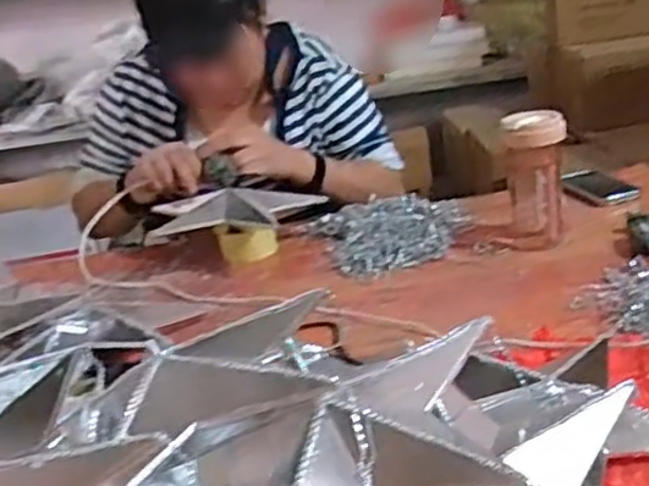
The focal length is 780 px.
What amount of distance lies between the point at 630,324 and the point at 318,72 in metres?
0.835

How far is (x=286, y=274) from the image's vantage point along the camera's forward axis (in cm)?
117.4

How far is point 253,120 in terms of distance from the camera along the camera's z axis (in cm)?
143.9

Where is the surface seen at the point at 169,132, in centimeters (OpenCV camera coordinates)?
(-26.2, -18.6, 144.2)

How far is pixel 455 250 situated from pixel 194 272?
1.275ft

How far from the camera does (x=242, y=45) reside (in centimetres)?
138.8

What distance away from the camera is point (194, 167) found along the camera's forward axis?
126.4cm

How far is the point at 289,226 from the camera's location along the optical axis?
134.1 cm

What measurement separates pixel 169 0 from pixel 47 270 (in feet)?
1.580

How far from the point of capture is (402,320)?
0.912 m

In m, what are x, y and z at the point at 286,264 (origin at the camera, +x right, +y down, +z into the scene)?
(-0.053, 0.035, 1.207)

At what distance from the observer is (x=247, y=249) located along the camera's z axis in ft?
3.934

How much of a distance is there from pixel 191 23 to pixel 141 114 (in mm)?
187

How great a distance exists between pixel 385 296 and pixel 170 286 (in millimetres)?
320

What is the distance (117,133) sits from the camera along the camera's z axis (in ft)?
4.854

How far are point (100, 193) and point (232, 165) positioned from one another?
336 millimetres

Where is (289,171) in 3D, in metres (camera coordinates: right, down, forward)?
(-0.053, -0.114, 1.337)

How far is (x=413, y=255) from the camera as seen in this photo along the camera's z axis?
109.5cm
